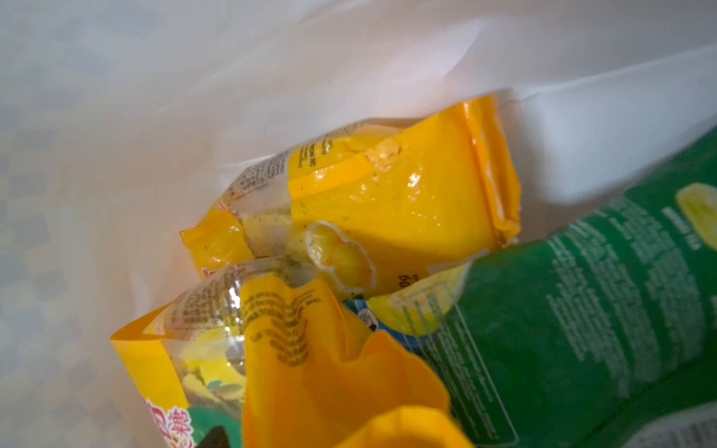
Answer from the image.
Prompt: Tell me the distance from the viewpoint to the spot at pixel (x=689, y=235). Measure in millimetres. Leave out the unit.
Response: 97

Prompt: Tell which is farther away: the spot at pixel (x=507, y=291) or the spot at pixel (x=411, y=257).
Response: spot at pixel (x=411, y=257)

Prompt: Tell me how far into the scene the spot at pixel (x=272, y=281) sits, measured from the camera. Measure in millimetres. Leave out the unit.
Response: 109

